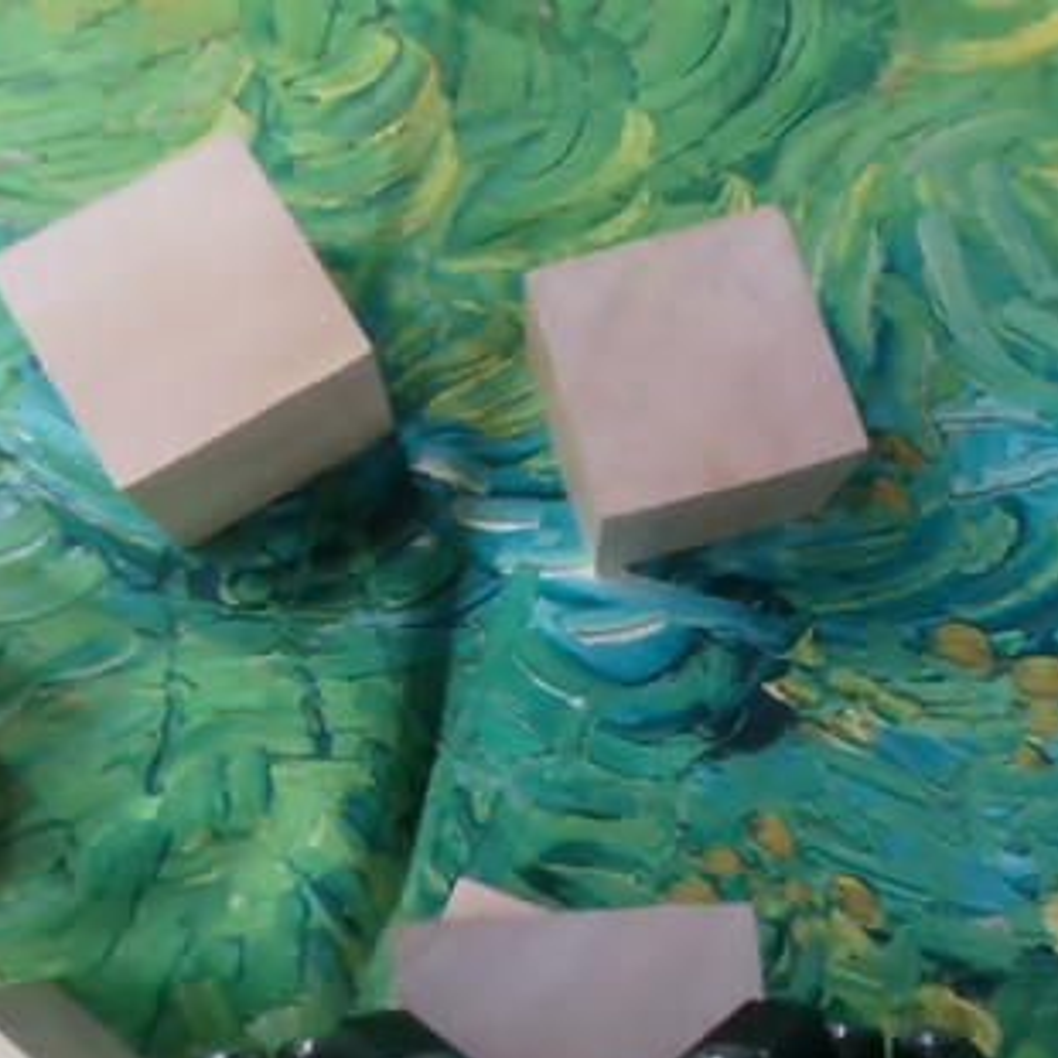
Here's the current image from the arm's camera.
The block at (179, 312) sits 32.3 cm from the camera.
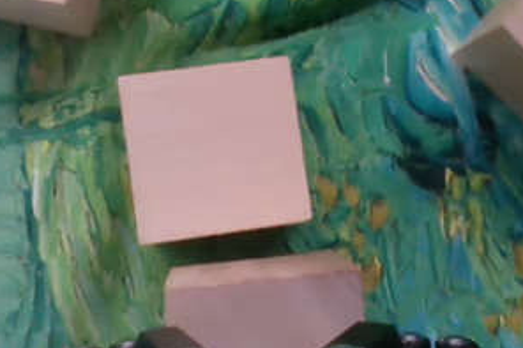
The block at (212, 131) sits 27.5 cm from the camera.
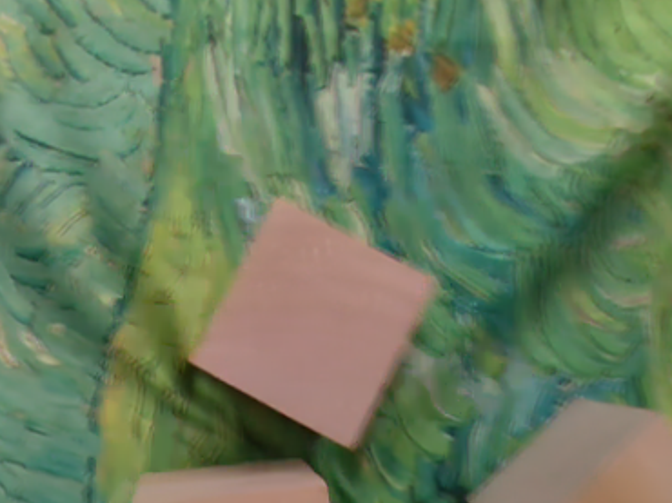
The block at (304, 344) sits 25.3 cm from the camera.
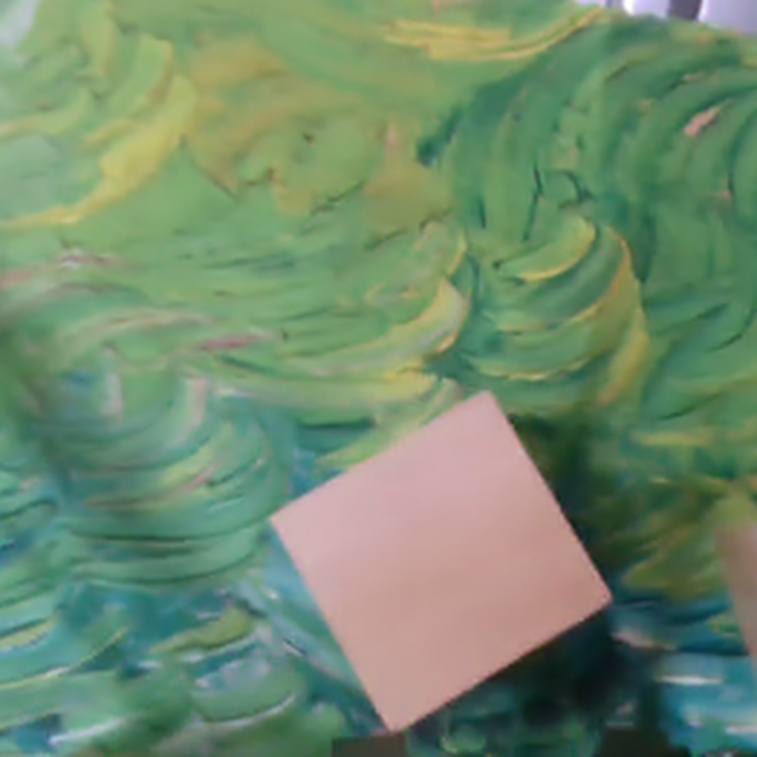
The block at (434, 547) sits 30.4 cm from the camera.
